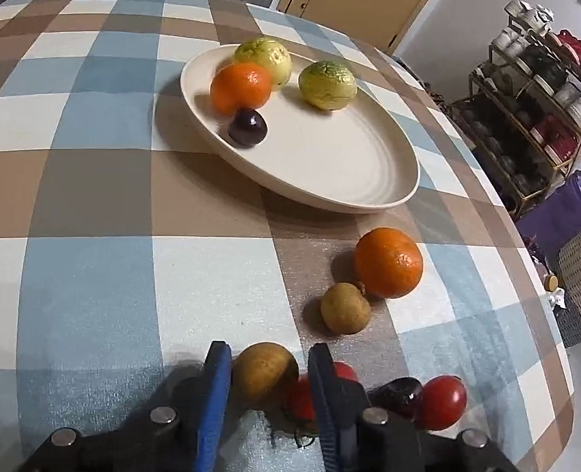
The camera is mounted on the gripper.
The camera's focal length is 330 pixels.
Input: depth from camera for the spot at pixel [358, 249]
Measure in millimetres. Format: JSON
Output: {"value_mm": 211}
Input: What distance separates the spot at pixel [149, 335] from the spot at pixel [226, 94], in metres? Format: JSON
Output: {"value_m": 0.179}
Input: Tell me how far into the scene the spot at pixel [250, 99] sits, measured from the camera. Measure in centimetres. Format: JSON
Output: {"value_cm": 23.7}
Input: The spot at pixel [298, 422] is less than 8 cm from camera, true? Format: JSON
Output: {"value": false}
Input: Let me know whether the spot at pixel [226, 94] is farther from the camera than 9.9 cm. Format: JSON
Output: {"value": true}
